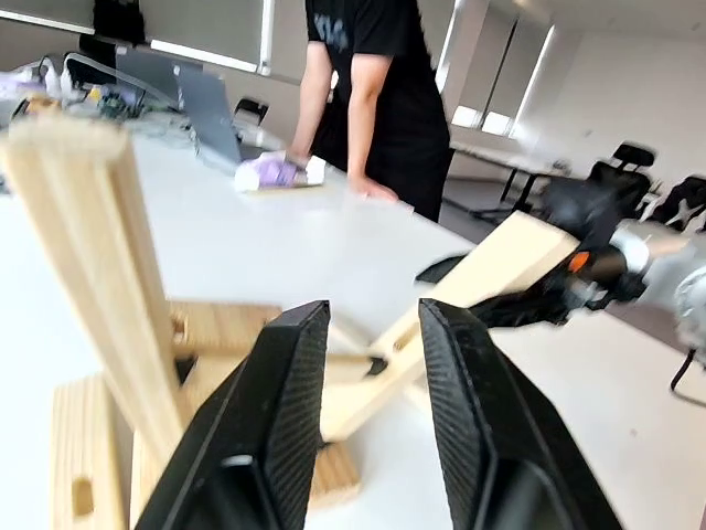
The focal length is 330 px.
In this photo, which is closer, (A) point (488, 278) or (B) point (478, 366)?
(B) point (478, 366)

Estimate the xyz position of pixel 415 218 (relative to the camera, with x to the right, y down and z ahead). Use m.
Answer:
(0.137, -0.189, 0.918)

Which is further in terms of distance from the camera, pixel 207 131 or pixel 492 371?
pixel 207 131

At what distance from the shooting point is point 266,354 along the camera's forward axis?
0.225 ft

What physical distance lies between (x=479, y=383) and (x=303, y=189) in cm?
92.2

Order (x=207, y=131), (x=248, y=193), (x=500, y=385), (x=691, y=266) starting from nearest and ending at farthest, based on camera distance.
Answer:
(x=500, y=385) < (x=691, y=266) < (x=248, y=193) < (x=207, y=131)

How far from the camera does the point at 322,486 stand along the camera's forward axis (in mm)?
231

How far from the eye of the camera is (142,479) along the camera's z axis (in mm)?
204

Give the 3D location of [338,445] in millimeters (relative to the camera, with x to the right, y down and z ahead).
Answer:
(-21, 123, 260)

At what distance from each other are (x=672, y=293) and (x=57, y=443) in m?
0.460

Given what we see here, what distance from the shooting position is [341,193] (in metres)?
0.955

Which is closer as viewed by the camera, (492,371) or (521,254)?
(492,371)

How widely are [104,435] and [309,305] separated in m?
0.234

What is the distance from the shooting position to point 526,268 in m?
0.191

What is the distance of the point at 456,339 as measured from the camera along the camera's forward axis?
71 mm

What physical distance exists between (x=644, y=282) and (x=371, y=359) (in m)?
0.228

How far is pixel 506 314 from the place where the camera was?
209 mm

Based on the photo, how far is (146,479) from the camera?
20.3 cm

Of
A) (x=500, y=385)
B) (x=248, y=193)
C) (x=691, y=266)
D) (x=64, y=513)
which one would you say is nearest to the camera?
(x=500, y=385)

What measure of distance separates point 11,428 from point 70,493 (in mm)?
95

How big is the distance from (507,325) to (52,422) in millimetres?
316

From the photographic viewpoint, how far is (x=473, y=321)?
0.253 feet

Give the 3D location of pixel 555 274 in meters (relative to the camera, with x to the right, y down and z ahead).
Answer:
(0.124, -0.008, 0.220)
